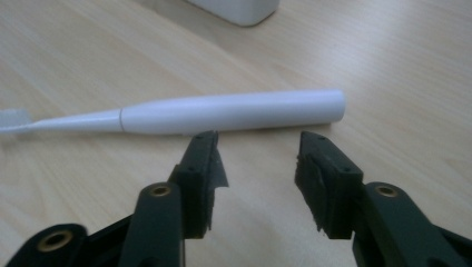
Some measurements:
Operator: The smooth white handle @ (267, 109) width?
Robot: 2.4 cm
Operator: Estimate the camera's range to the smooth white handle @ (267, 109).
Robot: 16.4 cm
